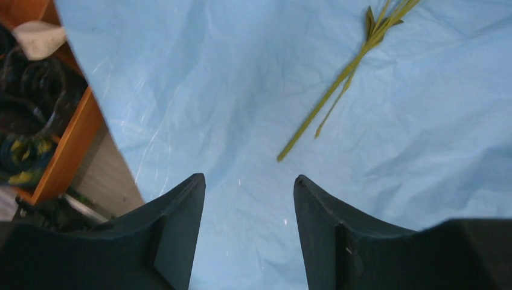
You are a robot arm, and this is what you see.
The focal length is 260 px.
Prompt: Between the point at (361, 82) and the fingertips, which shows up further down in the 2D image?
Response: the fingertips

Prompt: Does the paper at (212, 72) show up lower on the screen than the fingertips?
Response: no

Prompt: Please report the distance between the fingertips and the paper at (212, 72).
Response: roughly 0.185 meters

